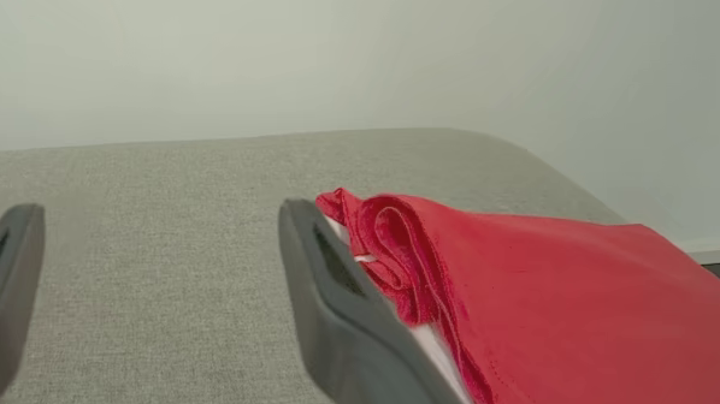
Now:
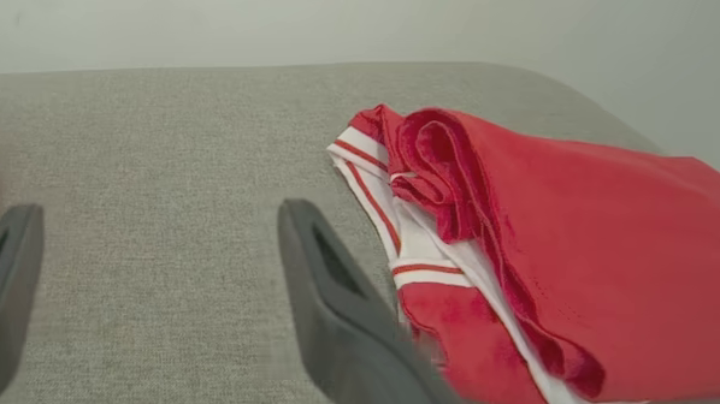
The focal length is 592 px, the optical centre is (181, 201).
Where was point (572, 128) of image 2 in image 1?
[526, 195]
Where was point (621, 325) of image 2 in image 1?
out of view
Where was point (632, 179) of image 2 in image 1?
[580, 256]
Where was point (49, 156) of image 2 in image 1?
hidden
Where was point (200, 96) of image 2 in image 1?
[169, 176]
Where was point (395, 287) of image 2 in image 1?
hidden
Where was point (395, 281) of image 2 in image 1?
hidden
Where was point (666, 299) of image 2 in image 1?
[616, 381]
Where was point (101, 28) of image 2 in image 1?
[74, 102]
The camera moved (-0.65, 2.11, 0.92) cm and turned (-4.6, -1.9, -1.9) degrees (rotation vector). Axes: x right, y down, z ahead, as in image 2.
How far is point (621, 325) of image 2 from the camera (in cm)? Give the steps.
Match in image 1: out of view, so can't triangulate
Estimated depth ≈ 20.5 cm
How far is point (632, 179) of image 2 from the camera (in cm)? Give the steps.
Match in image 1: (580, 256)
Lens distortion: too large to triangulate
Estimated depth ≈ 26.8 cm
